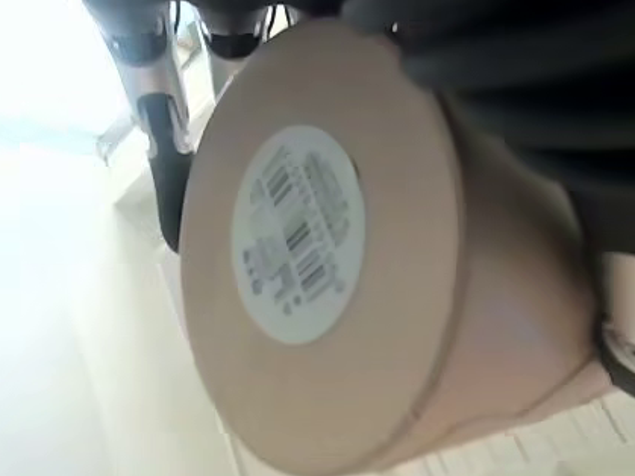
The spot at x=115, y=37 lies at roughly 11 cm from the camera.
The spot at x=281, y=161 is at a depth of 9 cm.
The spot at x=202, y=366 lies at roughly 11 cm from the camera.
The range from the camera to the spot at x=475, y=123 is 6 cm.
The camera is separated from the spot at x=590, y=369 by 9 cm.
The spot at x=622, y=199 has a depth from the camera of 6 cm.
